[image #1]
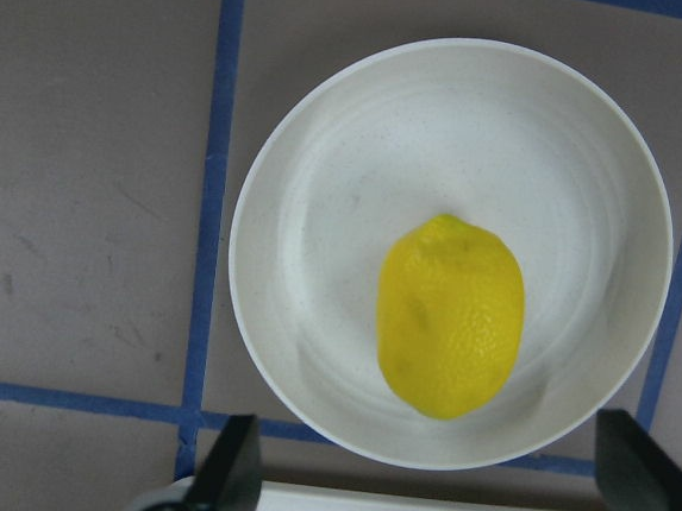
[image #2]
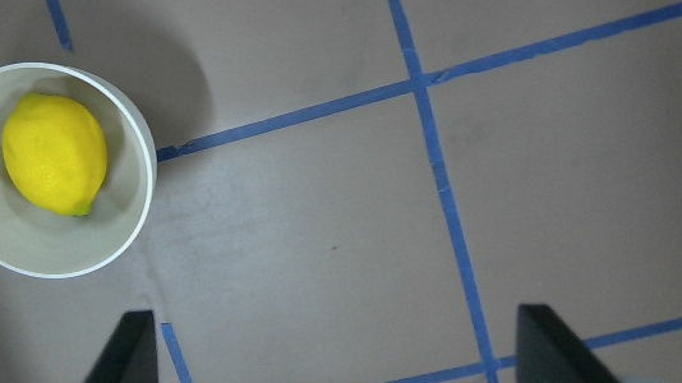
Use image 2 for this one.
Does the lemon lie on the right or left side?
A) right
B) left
B)
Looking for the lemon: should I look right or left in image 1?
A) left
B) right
B)
